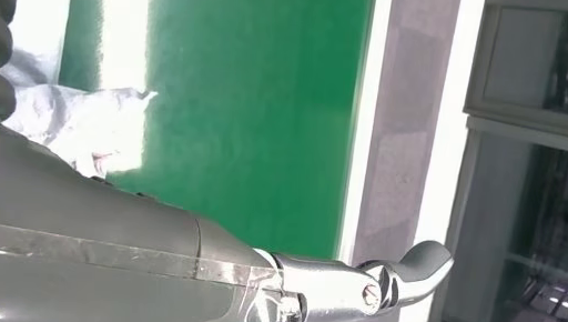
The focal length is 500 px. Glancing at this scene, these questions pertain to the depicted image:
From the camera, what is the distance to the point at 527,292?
3.237 m

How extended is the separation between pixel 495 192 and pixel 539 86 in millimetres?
768

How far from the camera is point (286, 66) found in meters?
0.674

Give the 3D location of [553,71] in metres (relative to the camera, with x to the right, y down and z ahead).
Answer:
(1.710, -0.569, 2.989)

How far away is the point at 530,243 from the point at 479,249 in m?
0.361

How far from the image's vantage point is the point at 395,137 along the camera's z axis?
9.190 ft

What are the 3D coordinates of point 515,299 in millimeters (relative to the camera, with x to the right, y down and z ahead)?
(1603, 960, 3301)

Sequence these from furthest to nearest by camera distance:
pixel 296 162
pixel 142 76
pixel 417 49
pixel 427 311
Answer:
pixel 427 311 → pixel 417 49 → pixel 296 162 → pixel 142 76

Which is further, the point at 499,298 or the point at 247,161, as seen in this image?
the point at 499,298

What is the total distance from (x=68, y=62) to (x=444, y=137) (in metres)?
3.039

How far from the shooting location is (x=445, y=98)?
3.113m

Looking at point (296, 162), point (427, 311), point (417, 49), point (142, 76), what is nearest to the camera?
point (142, 76)

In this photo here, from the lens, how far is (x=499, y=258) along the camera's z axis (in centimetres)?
333.3

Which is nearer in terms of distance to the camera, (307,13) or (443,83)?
(307,13)

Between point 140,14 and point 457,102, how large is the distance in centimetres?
305.5

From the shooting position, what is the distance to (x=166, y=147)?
0.564m

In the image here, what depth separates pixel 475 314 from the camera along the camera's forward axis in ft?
11.563

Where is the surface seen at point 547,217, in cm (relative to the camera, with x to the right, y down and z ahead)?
(171.8, 36.7, 308.2)

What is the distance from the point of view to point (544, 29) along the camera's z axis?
3.010 meters

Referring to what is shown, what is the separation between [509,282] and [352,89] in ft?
10.039

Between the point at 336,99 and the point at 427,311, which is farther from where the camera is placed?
the point at 427,311

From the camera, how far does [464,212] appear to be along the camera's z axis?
3453 mm

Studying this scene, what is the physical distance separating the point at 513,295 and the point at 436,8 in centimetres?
202.6
